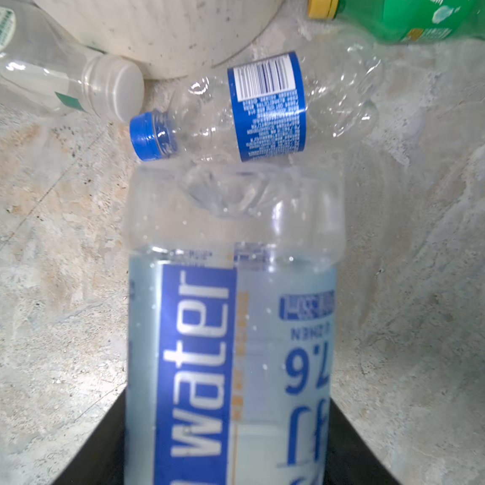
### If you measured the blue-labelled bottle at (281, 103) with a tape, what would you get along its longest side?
7.5 inches

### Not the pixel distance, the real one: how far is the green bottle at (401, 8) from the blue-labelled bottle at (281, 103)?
4.1 inches

